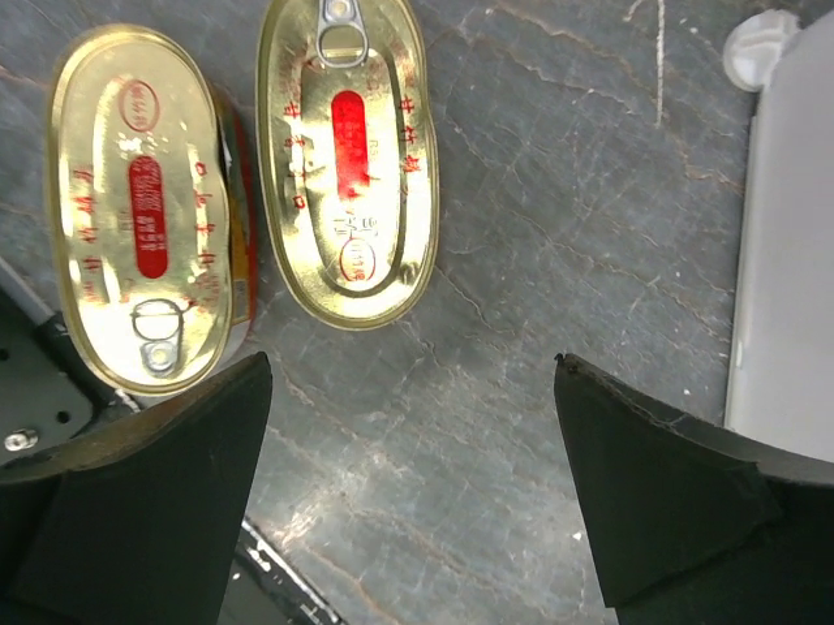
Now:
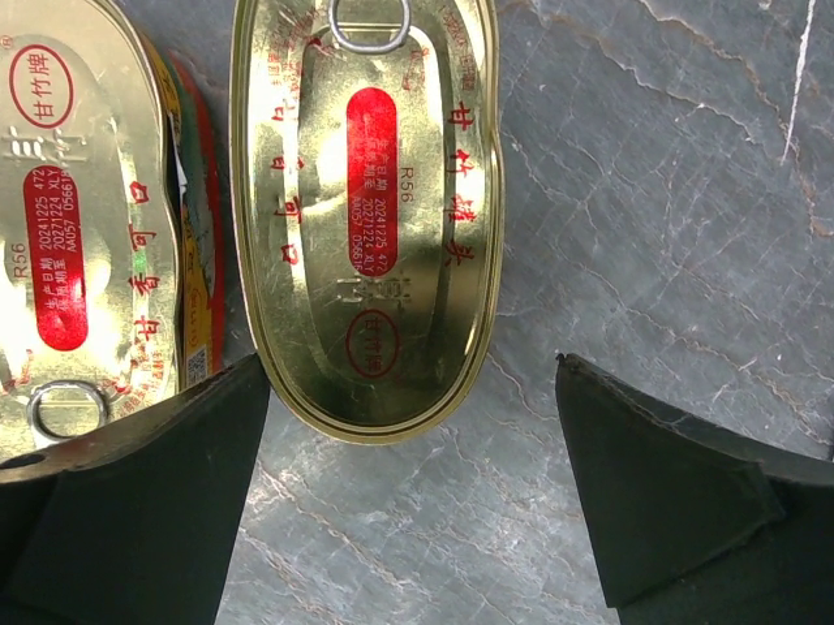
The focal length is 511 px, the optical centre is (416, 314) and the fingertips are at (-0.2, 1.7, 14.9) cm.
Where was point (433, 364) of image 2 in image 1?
[399, 272]
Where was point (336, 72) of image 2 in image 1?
[323, 82]
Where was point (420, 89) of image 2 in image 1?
[378, 88]
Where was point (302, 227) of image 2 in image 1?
[306, 183]
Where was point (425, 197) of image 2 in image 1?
[386, 159]
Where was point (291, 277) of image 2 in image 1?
[300, 218]
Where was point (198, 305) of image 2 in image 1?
[240, 247]
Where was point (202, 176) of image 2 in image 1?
[239, 163]
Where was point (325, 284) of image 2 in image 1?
[323, 221]
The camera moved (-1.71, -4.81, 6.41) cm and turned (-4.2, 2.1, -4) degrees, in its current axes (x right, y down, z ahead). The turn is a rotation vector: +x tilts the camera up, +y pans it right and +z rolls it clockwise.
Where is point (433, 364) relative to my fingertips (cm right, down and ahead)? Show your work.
Match in image 1: (399, 272)
Lens distortion: small
Without the rotation = (399, 272) rotated by (4.2, -2.1, 4) degrees = (384, 232)
Disparity in y = 232 - 364 = -132 px
Pixels from centre = 232 - 314 = -82 px
Depth = (focal length · move down - pixels from centre · move ahead) / disparity = (511 · (-4.81) - (-82) · 6.41) / (-132) = (-2457.91 - (-525.62)) / (-132) = -1932.29 / (-132) = 14.6 cm
Right of the camera = (x - centre x) · depth / focal length = (433 - 416) · 14.6 / 511 = 0.5 cm
Down from the camera = (y - centre y) · depth / focal length = (364 - 314) · 14.6 / 511 = 1.4 cm
From the fingertips = (right, down, depth) - fingertips = (0.5, 1.4, 14.6) - (-0.2, 1.7, 14.9) = (0.7, -0.3, -0.3) cm
Would the fingertips close on that exact spot? yes
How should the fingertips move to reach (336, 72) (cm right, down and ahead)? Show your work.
Match in image 1: (323, 82)
Lens distortion: small
Without the rotation = (323, 82) rotated by (4.2, -2.1, 4) degrees = (318, 26)
Disparity in y = 26 - 72 = -46 px
Pixels from centre = 26 - 314 = -288 px
Depth = (focal length · move down - pixels from centre · move ahead) / disparity = (511 · (-4.81) - (-288) · 6.41) / (-46) = (-2457.91 - (-1846.08)) / (-46) = -611.83 / (-46) = 13.3 cm
Right of the camera = (x - centre x) · depth / focal length = (336 - 416) · 13.3 / 511 = -2.1 cm
Down from the camera = (y - centre y) · depth / focal length = (72 - 314) · 13.3 / 511 = -6.3 cm
From the fingertips = (right, down, depth) - fingertips = (-2.1, -6.3, 13.3) - (-0.2, 1.7, 14.9) = (-1.9, -8.0, -1.6) cm
Would the fingertips close on that exact spot? no
